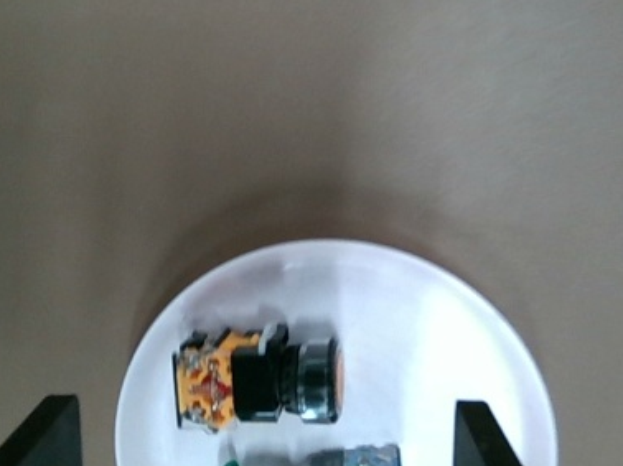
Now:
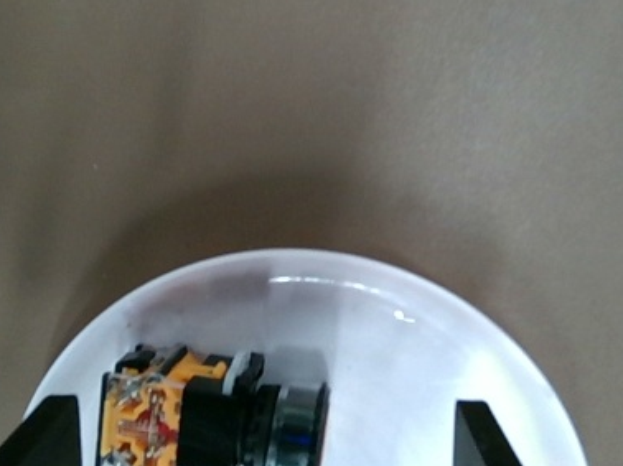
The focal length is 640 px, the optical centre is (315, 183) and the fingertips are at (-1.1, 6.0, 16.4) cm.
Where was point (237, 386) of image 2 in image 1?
[269, 347]
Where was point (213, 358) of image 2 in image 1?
[249, 332]
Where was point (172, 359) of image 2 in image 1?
[220, 337]
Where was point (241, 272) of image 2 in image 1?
[260, 265]
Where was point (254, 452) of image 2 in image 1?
[288, 392]
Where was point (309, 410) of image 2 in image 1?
[323, 358]
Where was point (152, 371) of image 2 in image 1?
[207, 346]
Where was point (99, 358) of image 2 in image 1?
[166, 345]
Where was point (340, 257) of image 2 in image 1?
[332, 243]
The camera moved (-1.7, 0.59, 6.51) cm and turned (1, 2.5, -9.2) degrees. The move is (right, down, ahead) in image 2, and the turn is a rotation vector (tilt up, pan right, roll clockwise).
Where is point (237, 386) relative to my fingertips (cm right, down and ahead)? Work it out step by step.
Match in image 1: (269, 347)
Lens distortion: small
With the camera's turn undone = (269, 347) rotated by (-1, -2.5, 9.2) degrees = (214, 348)
Shift in y = 348 - 386 = -38 px
Pixels from centre = 348 - 183 = 165 px
Depth = (focal length * move down - pixels from centre * move ahead) / shift = (640 * 0.59 - 165 * 6.51) / (-38) = (377.6 - 1074.15) / (-38) = -696.55 / (-38) = 18.3 cm
Right of the camera = (x - centre x) * depth / focal length = (237 - 315) * 18.3 / 640 = -2.2 cm
Down from the camera = (y - centre y) * depth / focal length = (386 - 183) * 18.3 / 640 = 5.8 cm
From the fingertips = (right, down, depth) - fingertips = (-2.2, 5.8, 18.3) - (-1.1, 6.0, 16.4) = (-1.1, -0.2, 1.9) cm
Is that point where the fingertips would close? no
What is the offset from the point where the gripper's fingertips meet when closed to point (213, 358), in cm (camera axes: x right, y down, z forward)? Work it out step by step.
Match in image 1: (249, 332)
Lens distortion: small
With the camera's turn undone = (249, 332) rotated by (-1, -2.5, 9.2) degrees = (196, 330)
Shift in y = 330 - 358 = -28 px
Pixels from centre = 330 - 183 = 147 px
Depth = (focal length * move down - pixels from centre * move ahead) / shift = (640 * 0.59 - 147 * 6.51) / (-28) = (377.6 - 956.97) / (-28) = -579.37 / (-28) = 20.7 cm
Right of the camera = (x - centre x) * depth / focal length = (213 - 315) * 20.7 / 640 = -3.3 cm
Down from the camera = (y - centre y) * depth / focal length = (358 - 183) * 20.7 / 640 = 5.7 cm
From the fingertips = (right, down, depth) - fingertips = (-3.3, 5.7, 20.7) - (-1.1, 6.0, 16.4) = (-2.2, -0.3, 4.3) cm
Is that point where the fingertips would close? no
